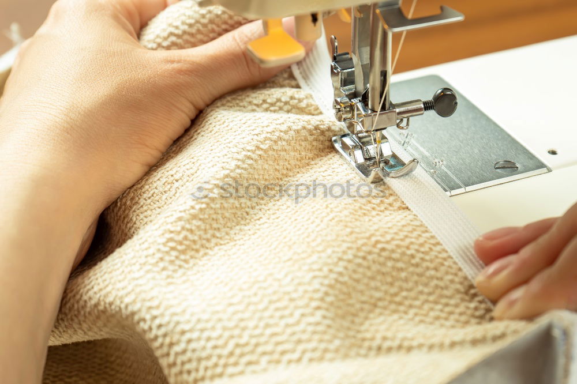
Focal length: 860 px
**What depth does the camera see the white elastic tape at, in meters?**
0.313m

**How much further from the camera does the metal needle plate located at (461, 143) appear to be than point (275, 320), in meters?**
0.084m

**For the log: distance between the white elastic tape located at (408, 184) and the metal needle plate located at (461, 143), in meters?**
0.051m

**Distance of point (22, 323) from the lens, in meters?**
0.279m

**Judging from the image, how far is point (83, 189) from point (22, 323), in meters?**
0.056m

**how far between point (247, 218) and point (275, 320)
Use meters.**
0.050m

